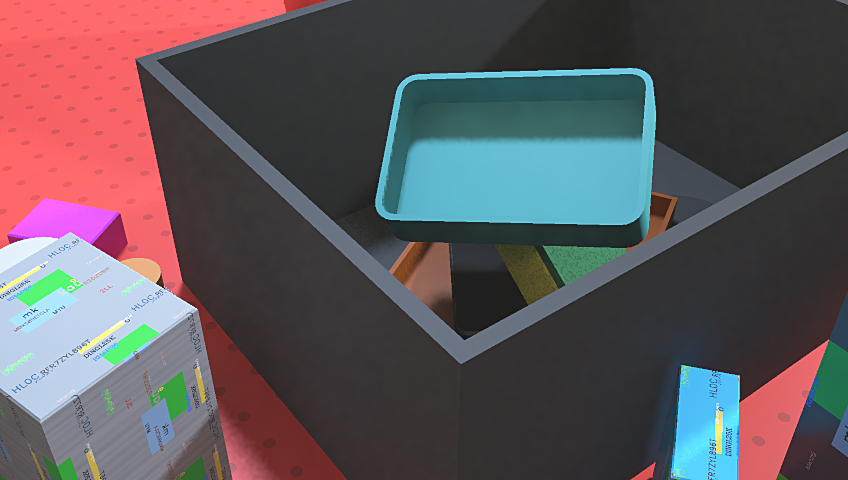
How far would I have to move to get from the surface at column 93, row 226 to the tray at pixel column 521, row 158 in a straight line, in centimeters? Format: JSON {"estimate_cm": 30.4}
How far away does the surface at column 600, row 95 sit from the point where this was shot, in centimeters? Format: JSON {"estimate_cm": 53.9}
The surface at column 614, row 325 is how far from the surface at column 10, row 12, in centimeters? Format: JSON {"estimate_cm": 80.5}
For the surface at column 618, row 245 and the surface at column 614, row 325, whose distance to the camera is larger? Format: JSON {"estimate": "surface at column 618, row 245"}
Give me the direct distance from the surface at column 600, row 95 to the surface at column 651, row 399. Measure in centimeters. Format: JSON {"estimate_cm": 17.4}
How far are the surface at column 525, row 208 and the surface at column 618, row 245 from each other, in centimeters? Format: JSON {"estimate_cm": 5.7}
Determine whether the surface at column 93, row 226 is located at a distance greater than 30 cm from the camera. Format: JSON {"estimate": true}
